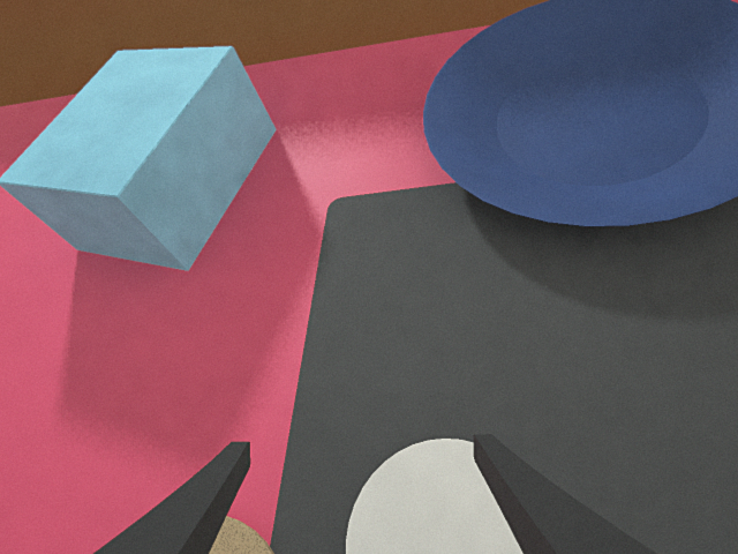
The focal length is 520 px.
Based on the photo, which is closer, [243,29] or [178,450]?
[178,450]

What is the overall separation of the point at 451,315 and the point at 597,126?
16.0cm

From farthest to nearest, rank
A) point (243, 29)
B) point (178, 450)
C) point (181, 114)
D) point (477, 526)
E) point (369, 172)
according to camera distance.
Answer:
point (243, 29)
point (369, 172)
point (181, 114)
point (178, 450)
point (477, 526)

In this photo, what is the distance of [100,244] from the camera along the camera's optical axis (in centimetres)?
37.3

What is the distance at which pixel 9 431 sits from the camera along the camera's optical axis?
32.1 centimetres

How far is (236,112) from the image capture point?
1.237 ft

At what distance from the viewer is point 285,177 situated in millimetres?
387

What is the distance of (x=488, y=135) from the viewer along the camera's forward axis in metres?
0.344

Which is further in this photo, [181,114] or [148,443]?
[181,114]

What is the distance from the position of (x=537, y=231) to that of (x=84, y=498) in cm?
29.1

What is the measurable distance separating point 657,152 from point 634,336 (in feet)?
0.399

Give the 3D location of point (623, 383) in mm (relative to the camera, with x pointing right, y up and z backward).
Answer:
(118, -49, -238)

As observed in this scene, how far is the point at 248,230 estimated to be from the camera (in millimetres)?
365

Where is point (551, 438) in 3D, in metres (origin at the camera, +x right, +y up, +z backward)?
(0.083, -0.073, -0.233)

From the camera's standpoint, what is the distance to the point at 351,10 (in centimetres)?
56.1

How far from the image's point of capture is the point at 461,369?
26.3 cm

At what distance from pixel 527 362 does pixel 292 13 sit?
48.9 cm
